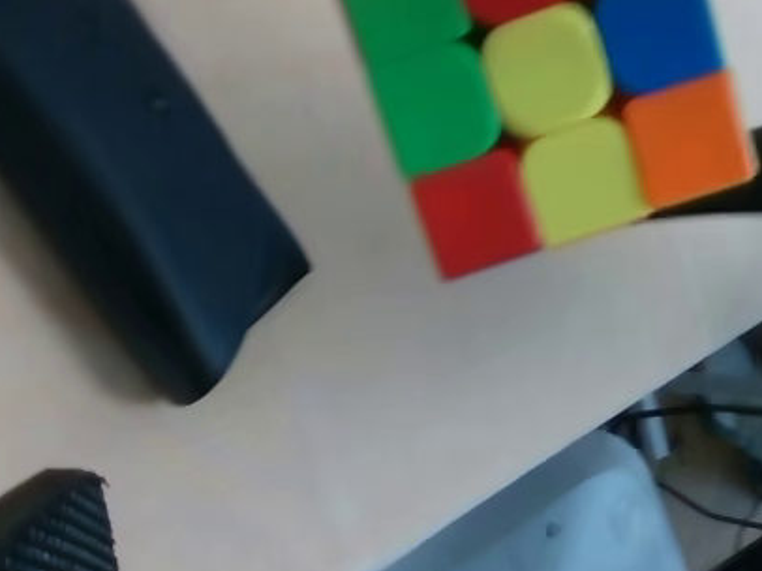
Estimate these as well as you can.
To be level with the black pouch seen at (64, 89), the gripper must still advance 25.7cm.
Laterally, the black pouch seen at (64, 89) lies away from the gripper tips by 15.3cm to the left.
